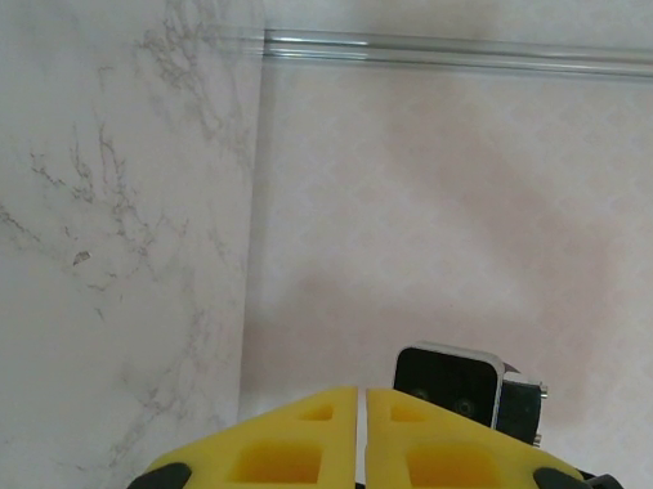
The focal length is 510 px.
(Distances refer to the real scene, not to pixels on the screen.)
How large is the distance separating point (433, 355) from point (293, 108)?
59.8 centimetres

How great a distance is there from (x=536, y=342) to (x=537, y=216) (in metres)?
0.180

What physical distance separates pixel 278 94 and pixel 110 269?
54.4cm

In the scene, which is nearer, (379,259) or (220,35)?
(220,35)

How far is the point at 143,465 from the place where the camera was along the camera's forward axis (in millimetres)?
311

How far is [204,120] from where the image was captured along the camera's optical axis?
41.8 cm

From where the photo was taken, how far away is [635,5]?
613 millimetres

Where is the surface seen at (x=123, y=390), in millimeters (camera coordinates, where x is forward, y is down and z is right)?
(277, 79, -110)

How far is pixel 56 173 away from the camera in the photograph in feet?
0.678

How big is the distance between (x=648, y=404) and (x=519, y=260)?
26.7cm

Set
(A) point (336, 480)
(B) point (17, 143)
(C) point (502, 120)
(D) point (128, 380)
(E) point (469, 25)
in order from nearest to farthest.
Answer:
(A) point (336, 480), (B) point (17, 143), (D) point (128, 380), (E) point (469, 25), (C) point (502, 120)

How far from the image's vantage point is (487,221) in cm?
71.1

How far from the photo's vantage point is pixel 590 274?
27.41 inches

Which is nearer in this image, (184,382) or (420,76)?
(184,382)

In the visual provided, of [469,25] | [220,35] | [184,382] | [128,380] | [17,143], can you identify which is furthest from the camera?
[469,25]

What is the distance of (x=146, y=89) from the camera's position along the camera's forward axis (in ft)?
0.969

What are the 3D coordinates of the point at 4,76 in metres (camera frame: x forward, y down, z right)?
(0.174, -0.056, -0.107)

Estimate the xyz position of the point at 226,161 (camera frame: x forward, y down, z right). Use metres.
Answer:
(0.504, -0.081, -0.098)

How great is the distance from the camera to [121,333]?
27.4 centimetres

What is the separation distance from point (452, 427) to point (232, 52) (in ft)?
1.648

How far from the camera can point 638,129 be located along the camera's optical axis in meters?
0.728

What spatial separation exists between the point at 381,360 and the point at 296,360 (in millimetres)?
115

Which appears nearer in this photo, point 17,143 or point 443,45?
point 17,143
